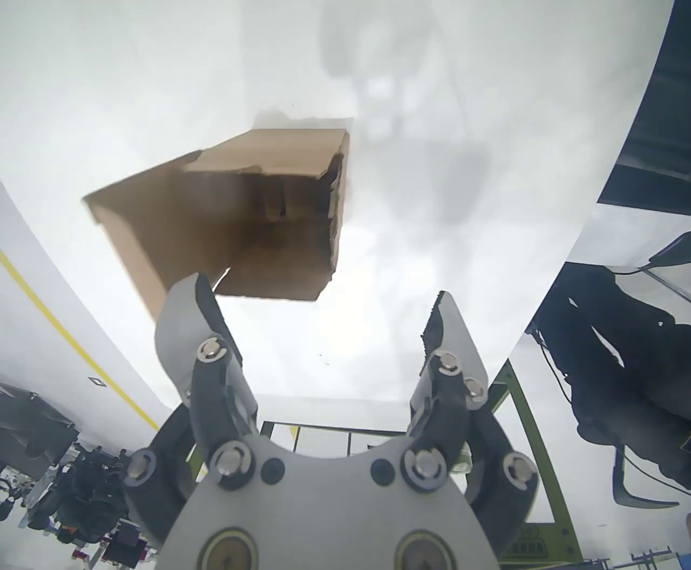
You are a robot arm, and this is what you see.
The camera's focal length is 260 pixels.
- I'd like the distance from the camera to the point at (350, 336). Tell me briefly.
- The range from the camera to the point at (350, 336) is 33.9 cm.
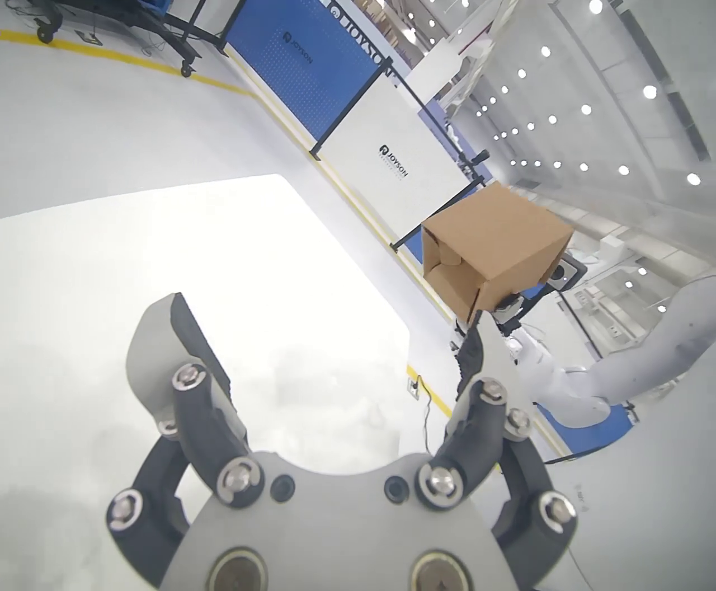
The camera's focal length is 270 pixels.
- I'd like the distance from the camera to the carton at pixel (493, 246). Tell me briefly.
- The range from the camera to the carton at pixel (493, 246) is 20.3 cm.
